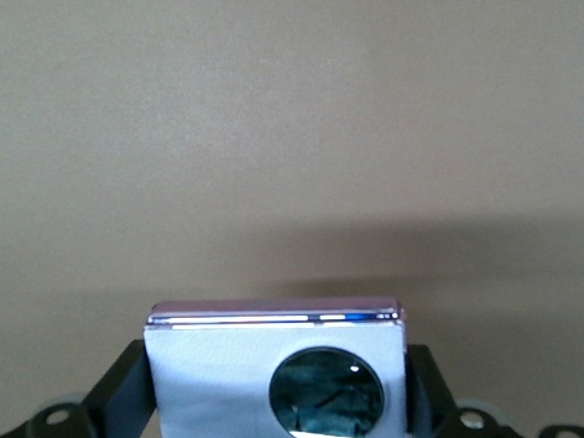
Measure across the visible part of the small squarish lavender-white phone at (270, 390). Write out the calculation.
Physical span ≈ 7.3 cm
Opposite edges: (156, 392), (404, 388)
Apparent span = √((404 - 156)² + (392 - 388)²) = 248 px
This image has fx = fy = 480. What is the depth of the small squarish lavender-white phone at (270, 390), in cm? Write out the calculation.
Depth = focal length × physical span / apparent span = 480 × 7.3 / 248 = 14.1 cm
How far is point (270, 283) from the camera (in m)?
0.242
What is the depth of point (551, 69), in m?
0.235
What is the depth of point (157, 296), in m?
0.244
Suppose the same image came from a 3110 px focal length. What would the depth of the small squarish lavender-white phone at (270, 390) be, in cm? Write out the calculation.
Depth = focal length × physical span / apparent span = 3110 × 7.3 / 248 = 91.5 cm
